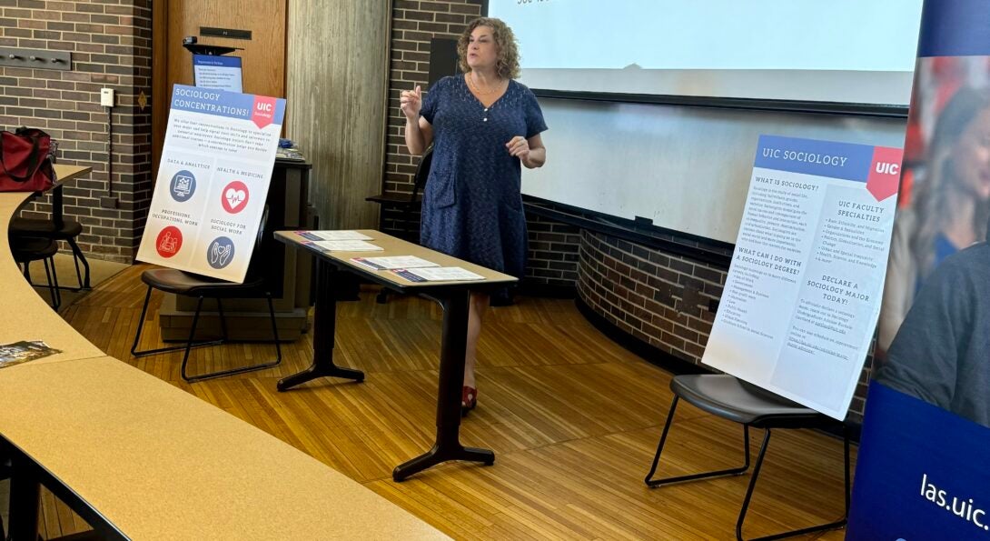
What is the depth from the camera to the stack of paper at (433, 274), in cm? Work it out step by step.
Opposite edges: (395, 274), (477, 274)
Actual size across the view: about 28.6 cm
Size in pixels = 477 - 395 = 82 px
Focal length: about 870 px
Depth = focal length * actual size / size in pixels = 870 * 28.6 / 82 = 303.4 cm
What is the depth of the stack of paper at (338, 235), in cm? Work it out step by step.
Opposite edges: (298, 235), (368, 235)
Actual size across the view: about 30.1 cm
Size in pixels = 368 - 298 = 70 px
Depth = focal length * actual size / size in pixels = 870 * 30.1 / 70 = 374.1 cm
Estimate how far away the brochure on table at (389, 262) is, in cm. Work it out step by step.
Opposite edges: (350, 260), (439, 266)
Actual size across the view: about 33.0 cm
Size in pixels = sqrt((439 - 350)^2 + (266 - 260)^2) = 89 px
Depth = focal length * actual size / size in pixels = 870 * 33.0 / 89 = 322.6 cm
